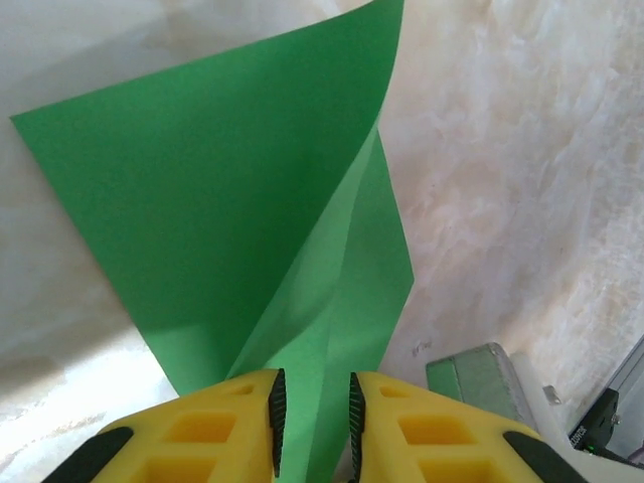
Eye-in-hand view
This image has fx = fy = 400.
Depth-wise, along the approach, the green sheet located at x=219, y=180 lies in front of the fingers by 3.8 centimetres.
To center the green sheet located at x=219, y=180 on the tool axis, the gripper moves 2.8 centimetres to the left and 3.9 centimetres up.
